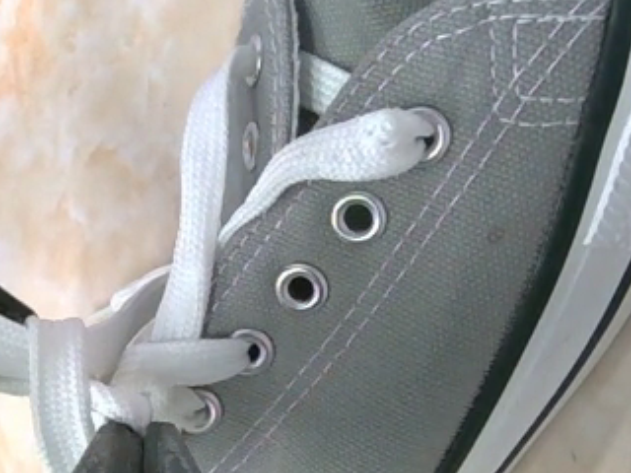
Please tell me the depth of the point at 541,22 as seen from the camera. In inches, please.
Approx. 5.3 inches
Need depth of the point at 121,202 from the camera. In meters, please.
Approx. 0.285 meters
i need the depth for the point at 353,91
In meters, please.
Approx. 0.145 meters
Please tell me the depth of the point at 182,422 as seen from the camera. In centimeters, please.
Approx. 16.2 centimeters
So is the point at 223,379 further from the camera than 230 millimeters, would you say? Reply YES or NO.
NO
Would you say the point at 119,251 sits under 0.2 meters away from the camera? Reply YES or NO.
NO
